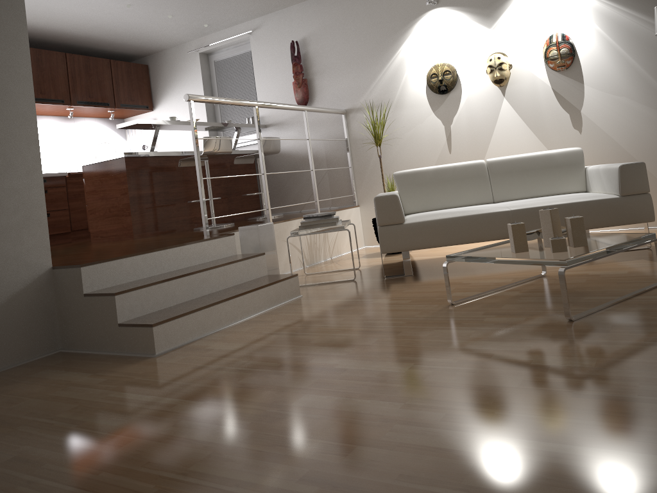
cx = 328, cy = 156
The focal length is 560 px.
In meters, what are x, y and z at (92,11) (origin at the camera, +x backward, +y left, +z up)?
(-5.80, 2.44, 1.49)

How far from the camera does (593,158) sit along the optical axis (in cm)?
483

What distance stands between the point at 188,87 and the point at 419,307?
5.24 m

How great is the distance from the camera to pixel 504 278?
3358 mm

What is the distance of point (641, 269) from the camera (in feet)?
10.2

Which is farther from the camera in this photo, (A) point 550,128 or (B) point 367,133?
(B) point 367,133

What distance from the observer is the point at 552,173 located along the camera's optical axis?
4.28 metres

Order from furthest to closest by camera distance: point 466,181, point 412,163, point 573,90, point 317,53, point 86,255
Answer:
point 317,53 > point 412,163 > point 573,90 > point 466,181 > point 86,255

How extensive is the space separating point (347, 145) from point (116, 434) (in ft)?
14.8

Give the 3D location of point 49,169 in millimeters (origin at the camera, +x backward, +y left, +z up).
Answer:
(-6941, 3444, -155)

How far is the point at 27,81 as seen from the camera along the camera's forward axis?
121 inches

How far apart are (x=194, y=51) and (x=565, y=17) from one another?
176 inches

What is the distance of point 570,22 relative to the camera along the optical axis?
4.90 m

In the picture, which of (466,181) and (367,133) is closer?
(466,181)

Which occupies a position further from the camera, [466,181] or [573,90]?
[573,90]

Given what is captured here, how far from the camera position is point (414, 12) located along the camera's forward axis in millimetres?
5655

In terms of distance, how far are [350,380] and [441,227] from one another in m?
1.94

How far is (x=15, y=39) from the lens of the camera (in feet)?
10.0

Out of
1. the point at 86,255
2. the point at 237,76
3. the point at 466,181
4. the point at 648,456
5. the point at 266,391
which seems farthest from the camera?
the point at 237,76

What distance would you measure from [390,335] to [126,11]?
4810 mm

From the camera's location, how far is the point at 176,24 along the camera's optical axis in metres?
6.53

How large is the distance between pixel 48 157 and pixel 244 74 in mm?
2632

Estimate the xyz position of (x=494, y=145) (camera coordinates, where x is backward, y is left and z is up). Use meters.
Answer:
(-5.26, -1.56, 0.10)
